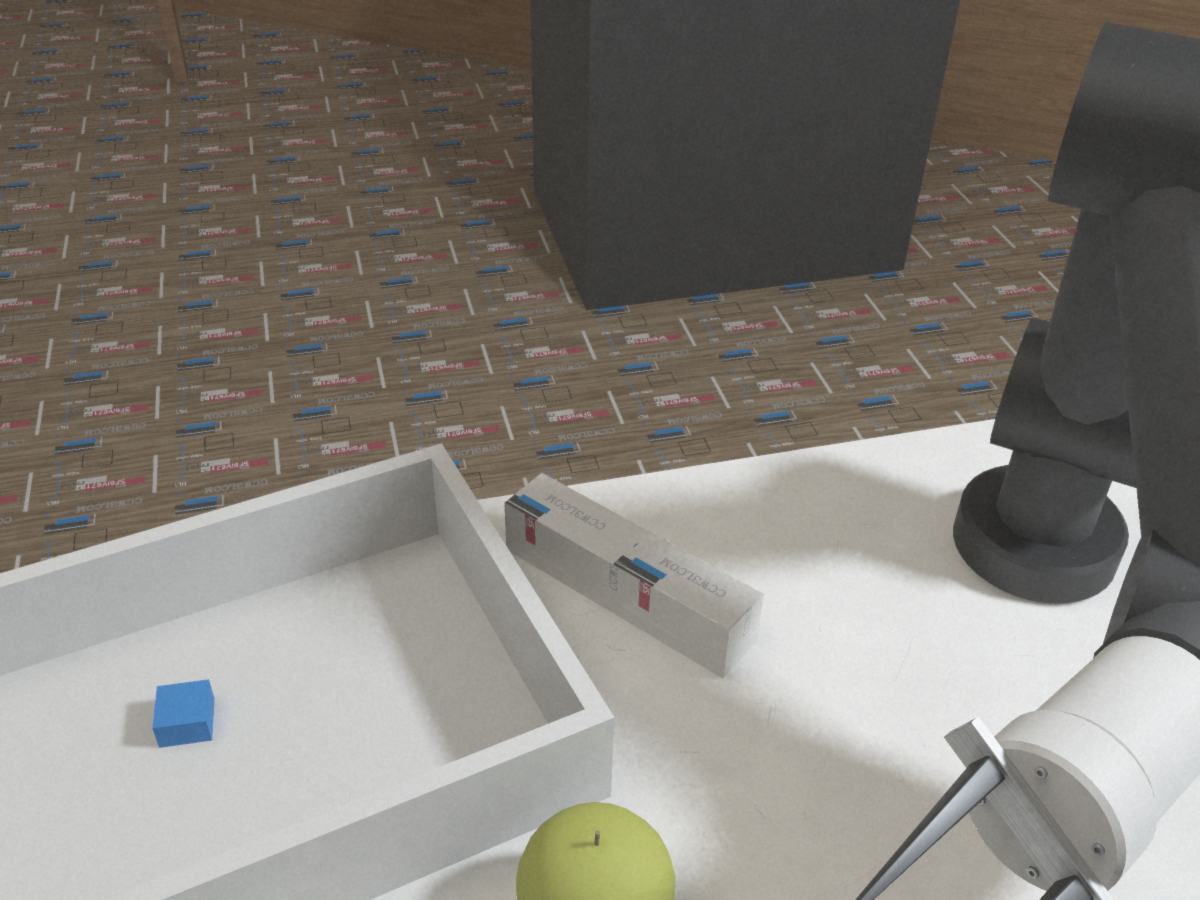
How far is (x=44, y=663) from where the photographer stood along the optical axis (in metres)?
0.78

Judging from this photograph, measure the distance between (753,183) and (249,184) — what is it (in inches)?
54.09

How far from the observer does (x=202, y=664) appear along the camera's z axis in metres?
0.78

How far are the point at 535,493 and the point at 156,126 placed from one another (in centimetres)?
302.5

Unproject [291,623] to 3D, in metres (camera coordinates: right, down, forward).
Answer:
(-0.205, 0.115, 0.806)

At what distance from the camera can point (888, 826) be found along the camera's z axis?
2.298ft

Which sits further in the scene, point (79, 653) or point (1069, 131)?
point (79, 653)

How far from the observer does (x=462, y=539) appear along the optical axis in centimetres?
81.3

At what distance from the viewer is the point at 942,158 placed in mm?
3387

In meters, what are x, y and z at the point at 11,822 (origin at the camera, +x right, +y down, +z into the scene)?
(-0.334, 0.212, 0.688)

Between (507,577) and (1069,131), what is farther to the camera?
(507,577)

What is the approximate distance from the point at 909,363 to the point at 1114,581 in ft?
6.00

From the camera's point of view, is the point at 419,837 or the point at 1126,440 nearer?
the point at 419,837

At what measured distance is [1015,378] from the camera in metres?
0.77

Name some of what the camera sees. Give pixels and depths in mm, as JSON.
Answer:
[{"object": "block", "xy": [183, 713], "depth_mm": 725}]

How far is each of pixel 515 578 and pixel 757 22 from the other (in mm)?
1957

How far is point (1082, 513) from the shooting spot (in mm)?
813

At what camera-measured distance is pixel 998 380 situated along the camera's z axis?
2.59m
